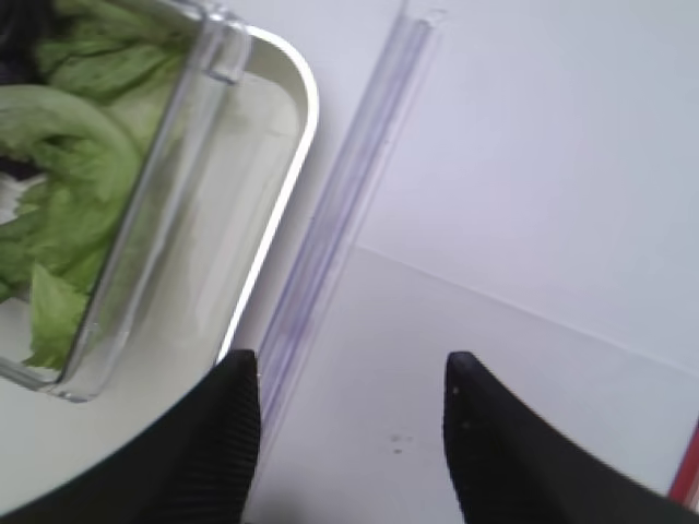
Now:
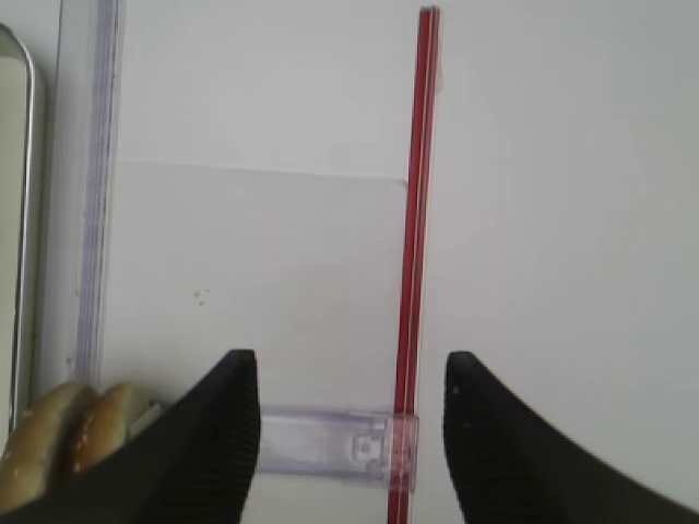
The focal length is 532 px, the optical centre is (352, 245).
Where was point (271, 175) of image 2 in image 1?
[540, 325]
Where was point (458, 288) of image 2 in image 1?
out of view
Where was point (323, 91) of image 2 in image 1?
[647, 242]
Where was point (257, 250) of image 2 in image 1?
hidden
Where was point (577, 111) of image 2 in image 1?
out of view
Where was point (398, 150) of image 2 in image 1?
out of view
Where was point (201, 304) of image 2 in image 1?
[401, 451]
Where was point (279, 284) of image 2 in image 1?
hidden
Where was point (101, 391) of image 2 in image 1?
[251, 511]
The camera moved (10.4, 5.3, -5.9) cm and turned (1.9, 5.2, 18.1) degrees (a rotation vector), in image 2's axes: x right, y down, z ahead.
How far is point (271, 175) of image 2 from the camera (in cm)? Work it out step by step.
Match in image 1: (540, 325)
Lens distortion: small
Without the rotation = (540, 325) rotated by (-1.9, -5.2, -18.1) degrees = (506, 287)
Parallax in x = 506 − 271 = 235 px
Pixels from centre = 506 − 352 = 154 px
Depth = (focal length × move right − pixels from centre × move ahead) ÷ parallax = (532 × 10.4 − 154 × (-5.9)) ÷ 235 = (5532.8 − (-908.6)) ÷ 235 = 6441.4 ÷ 235 = 27.4 cm
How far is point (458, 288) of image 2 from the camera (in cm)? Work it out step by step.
Match in image 1: out of view, so can't triangulate
Depth ≈ 27.6 cm
